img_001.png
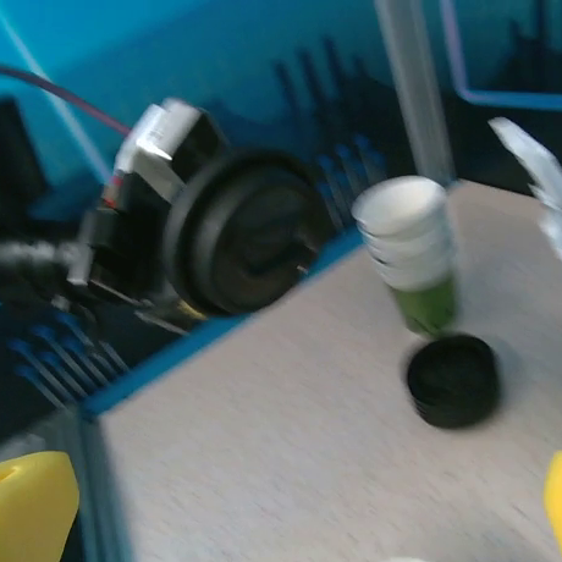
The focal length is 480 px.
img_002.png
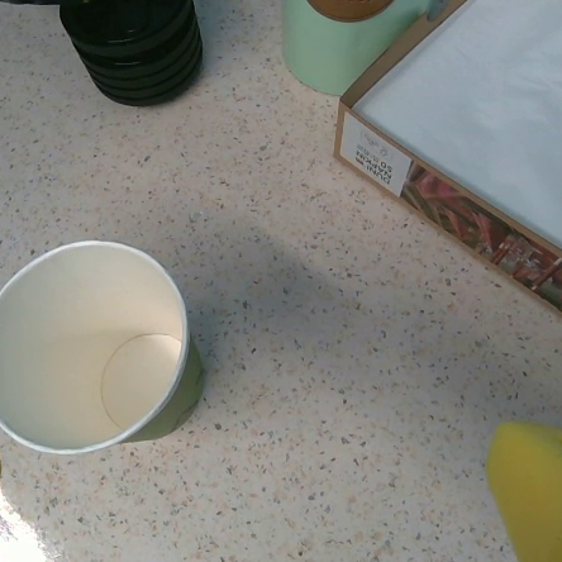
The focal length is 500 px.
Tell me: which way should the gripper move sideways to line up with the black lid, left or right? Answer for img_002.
left
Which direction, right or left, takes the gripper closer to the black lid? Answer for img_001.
right
